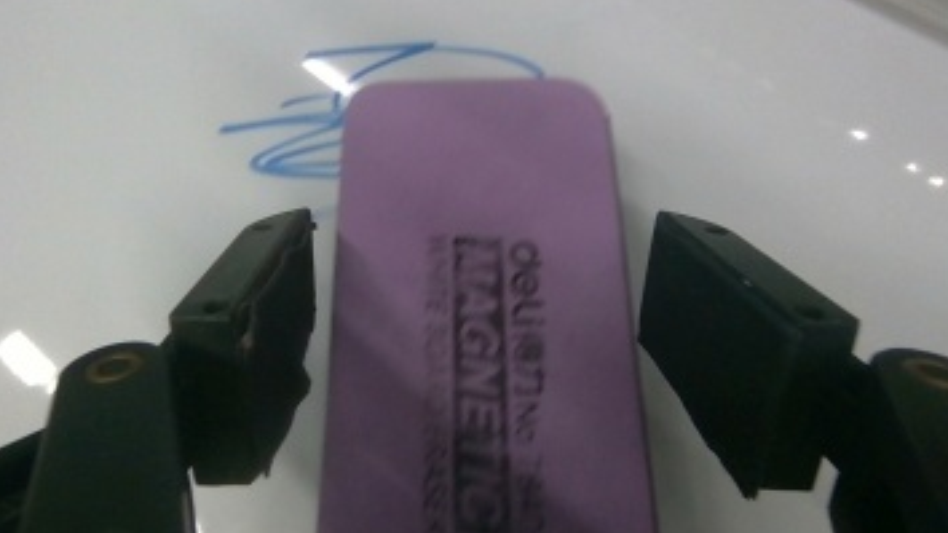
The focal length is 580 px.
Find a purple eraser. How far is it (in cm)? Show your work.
Position in the image: (488, 445)
Edges: (333, 312), (630, 312)
Size in the image = 630 - 333 = 297 px
Real size ≈ 4.3 cm
Distance = focal length * real size / size in the image = 580 * 4.3 / 297 = 8.4 cm
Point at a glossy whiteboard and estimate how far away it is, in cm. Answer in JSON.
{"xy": [97, 111], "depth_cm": 14.7}
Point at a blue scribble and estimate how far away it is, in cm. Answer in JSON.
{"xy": [303, 156], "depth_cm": 14.0}
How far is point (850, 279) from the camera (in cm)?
12.5
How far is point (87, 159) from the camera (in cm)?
14.2
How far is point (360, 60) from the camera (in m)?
0.15
